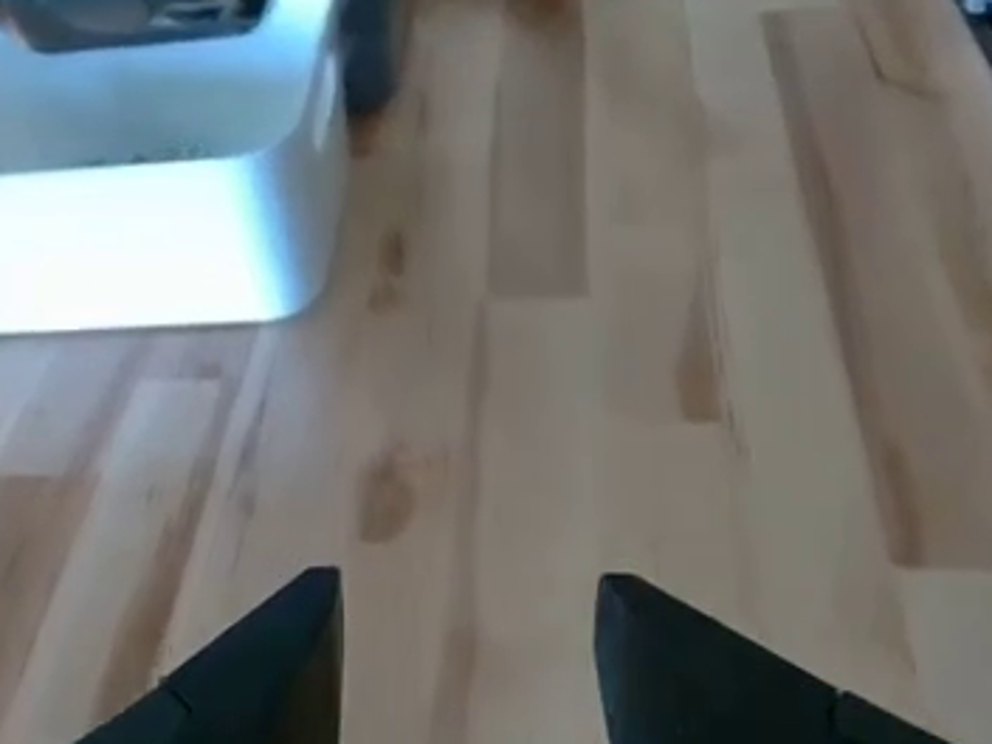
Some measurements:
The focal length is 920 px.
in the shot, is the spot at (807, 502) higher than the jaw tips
yes
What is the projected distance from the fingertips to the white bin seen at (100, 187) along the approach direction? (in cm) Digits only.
24
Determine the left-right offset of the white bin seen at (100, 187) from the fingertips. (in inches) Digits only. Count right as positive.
-5
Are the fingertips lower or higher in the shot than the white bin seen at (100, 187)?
lower
